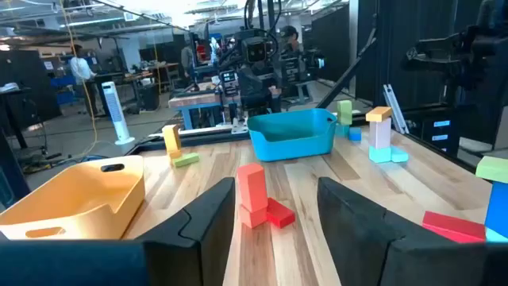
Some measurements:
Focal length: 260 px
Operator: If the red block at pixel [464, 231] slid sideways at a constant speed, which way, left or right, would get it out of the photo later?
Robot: left
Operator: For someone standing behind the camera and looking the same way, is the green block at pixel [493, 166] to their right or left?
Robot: right
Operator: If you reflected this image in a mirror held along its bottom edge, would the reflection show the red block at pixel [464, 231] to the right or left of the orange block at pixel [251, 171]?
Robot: right
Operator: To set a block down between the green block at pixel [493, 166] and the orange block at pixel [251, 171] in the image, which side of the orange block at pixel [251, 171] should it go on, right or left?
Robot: right
